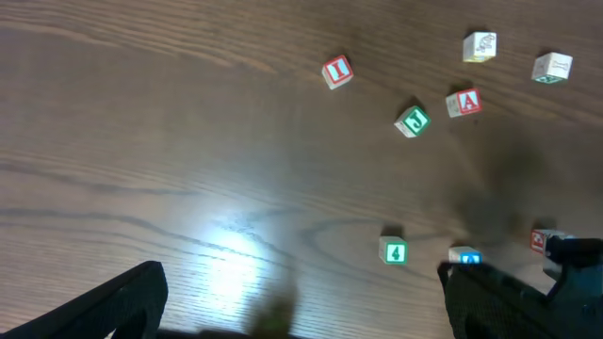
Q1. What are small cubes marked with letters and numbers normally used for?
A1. They are normally used as toys for playing and for learning letters and numbers.

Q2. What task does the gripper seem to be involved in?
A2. It seems to be picking up or arranging small cubes scattered on a surface.

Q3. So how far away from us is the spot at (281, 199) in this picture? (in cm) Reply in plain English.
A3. It's about 43.1 cm away.

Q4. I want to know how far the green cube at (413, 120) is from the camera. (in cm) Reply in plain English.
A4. It's roughly 40.2 cm from the lens.

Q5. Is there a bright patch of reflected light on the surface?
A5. Yes, a bright patch of light is reflected on the surface.

